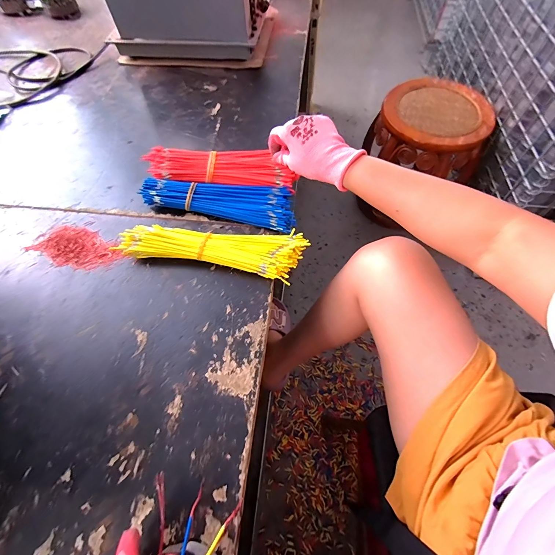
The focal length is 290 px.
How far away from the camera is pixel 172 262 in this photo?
0.432 meters

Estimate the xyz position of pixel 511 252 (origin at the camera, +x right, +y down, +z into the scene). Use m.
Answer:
(0.216, -0.023, 0.265)

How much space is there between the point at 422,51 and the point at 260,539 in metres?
2.284

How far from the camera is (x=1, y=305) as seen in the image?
41.5cm

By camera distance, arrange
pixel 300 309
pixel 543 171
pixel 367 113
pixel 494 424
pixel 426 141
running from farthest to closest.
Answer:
pixel 367 113 > pixel 300 309 > pixel 426 141 > pixel 543 171 > pixel 494 424

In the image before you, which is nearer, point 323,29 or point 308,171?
point 308,171

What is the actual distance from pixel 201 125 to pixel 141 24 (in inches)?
12.77

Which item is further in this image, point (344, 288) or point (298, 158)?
point (344, 288)

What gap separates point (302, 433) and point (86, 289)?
684mm

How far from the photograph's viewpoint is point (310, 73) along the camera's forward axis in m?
1.133

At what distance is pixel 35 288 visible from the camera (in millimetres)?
422

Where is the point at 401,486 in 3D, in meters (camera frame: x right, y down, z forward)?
(0.178, 0.301, 0.413)

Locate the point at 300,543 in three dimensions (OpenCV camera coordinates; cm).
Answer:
(5.7, 65.8, 71.0)

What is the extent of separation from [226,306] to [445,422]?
1.086 feet

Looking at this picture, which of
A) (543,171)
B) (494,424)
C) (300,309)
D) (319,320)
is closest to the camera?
(494,424)

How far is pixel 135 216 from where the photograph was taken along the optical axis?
1.549 ft

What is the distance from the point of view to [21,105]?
2.042 ft

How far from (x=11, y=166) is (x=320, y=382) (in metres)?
0.894

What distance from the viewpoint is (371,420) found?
0.491m

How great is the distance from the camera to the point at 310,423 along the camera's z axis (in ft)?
2.717

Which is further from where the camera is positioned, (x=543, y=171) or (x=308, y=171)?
(x=543, y=171)

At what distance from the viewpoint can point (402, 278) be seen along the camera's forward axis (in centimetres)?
40.3

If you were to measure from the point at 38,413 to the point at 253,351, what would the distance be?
266 millimetres
